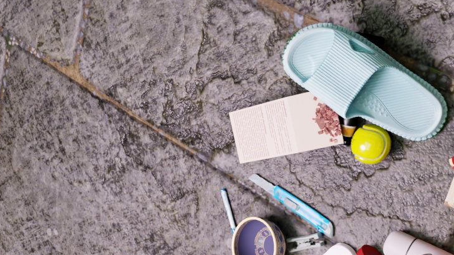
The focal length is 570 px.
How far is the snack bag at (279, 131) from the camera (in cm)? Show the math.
Edges: (233, 136), (338, 115)
Actual span ≈ 18.8 cm
Span in the image = √((338 − 233)² + (136 − 115)²) = 107 px
Depth = focal length × actual span ÷ span in the image = 570 × 18.8 ÷ 107 = 100.1 cm
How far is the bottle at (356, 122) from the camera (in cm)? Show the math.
Edges: (370, 33), (348, 144)
Actual span ≈ 18.6 cm
Span in the image = √((370 − 348)² + (144 − 33)²) = 113 px
Depth = focal length × actual span ÷ span in the image = 570 × 18.6 ÷ 113 = 93.8 cm
